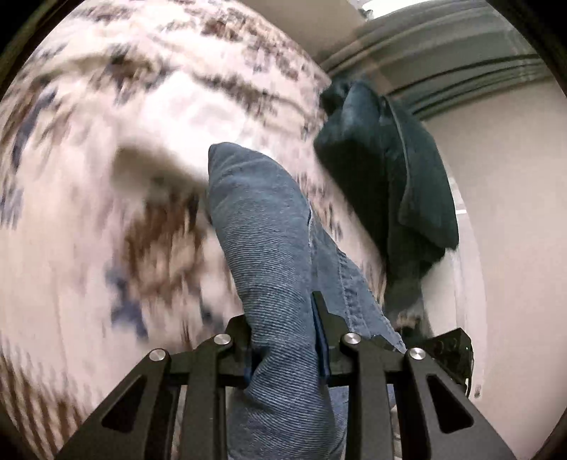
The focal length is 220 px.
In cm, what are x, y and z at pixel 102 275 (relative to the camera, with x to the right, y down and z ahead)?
(-21.4, 4.2, 18.7)

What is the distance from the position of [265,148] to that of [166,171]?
0.22 metres

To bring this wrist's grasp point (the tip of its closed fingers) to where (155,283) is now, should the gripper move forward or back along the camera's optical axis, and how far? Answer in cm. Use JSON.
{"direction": "forward", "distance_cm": 10.8}

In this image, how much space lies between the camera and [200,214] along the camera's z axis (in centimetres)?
31.3

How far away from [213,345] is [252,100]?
1.853ft

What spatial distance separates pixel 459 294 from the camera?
73.1cm

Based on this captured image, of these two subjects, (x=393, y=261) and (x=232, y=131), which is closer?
(x=232, y=131)

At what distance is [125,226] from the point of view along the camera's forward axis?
223 millimetres

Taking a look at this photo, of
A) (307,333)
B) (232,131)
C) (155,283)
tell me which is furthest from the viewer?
(232,131)

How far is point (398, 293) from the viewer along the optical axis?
775 millimetres

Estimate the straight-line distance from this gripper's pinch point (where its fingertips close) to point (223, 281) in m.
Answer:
0.21

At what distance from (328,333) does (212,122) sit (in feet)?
1.24

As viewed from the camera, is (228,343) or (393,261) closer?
(228,343)

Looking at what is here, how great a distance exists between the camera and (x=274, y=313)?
8.8 centimetres

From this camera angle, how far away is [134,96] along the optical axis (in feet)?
0.80

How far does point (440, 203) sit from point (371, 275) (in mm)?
378

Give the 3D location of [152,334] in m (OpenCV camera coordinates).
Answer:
(-0.163, 0.117, 0.215)

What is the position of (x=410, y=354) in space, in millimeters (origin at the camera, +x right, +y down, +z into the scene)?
(48, 44, 64)

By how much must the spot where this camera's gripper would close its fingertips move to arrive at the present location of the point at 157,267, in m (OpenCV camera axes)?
(-0.164, 0.001, 0.115)

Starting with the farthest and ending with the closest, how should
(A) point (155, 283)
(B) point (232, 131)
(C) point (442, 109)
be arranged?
(C) point (442, 109), (B) point (232, 131), (A) point (155, 283)

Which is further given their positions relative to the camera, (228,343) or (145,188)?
(145,188)

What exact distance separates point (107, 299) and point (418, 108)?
1897mm

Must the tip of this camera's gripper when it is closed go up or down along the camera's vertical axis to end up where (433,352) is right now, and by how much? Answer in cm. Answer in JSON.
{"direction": "down", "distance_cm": 14.1}

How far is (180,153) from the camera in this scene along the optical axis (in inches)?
10.44

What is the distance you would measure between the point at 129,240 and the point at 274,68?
0.74 meters

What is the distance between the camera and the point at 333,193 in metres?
0.66

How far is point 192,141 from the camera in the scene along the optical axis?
28.9 cm
